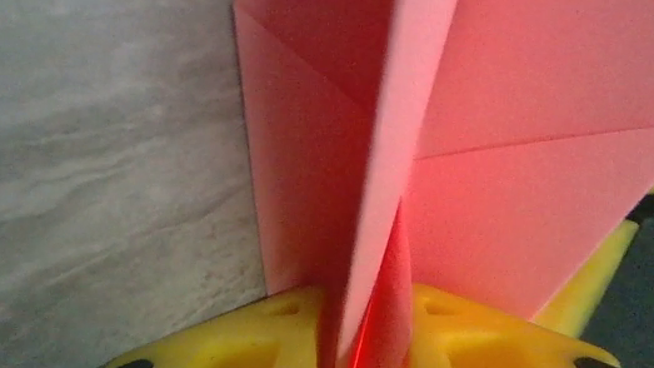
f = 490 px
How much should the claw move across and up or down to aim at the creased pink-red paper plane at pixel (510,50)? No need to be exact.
Right by 2 cm, then up by 5 cm
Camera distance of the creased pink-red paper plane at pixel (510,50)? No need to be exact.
7 cm
